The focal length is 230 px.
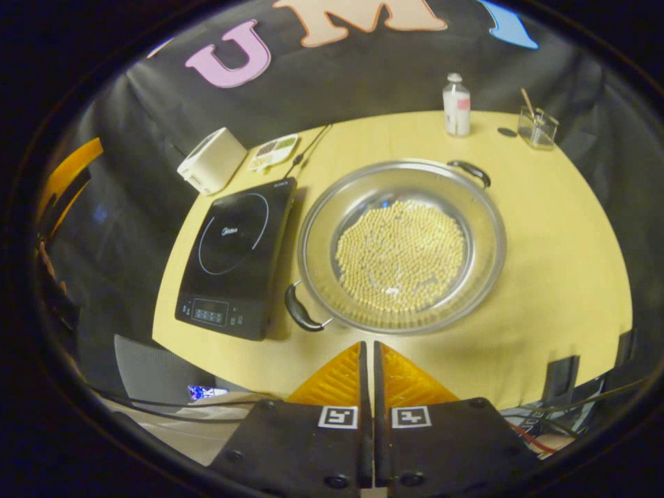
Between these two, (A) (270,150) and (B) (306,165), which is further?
(A) (270,150)

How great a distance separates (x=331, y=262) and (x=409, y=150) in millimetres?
343

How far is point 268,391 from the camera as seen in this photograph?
0.981ft

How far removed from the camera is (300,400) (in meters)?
0.077

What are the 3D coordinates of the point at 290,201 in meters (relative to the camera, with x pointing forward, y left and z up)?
(0.436, 0.087, 0.108)

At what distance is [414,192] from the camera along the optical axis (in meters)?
0.354

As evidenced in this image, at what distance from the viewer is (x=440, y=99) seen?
45.7 cm

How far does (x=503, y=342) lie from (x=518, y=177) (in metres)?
0.357

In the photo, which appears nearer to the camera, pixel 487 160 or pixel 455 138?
pixel 487 160

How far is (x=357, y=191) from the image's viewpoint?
0.375 m

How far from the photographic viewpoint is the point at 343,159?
50.8 centimetres

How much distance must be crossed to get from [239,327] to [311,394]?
28.8 centimetres

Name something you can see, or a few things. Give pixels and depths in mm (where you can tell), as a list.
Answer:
- divided dish [274,151]: 643 mm
- desk [547,228]: 239 mm
- glass holder [537,127]

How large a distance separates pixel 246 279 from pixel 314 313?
0.443ft

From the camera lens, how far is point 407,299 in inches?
11.34

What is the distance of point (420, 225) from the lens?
33.4cm

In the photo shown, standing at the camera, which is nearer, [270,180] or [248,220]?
[248,220]

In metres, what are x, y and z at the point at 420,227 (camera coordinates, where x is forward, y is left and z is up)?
(0.333, -0.141, 0.040)
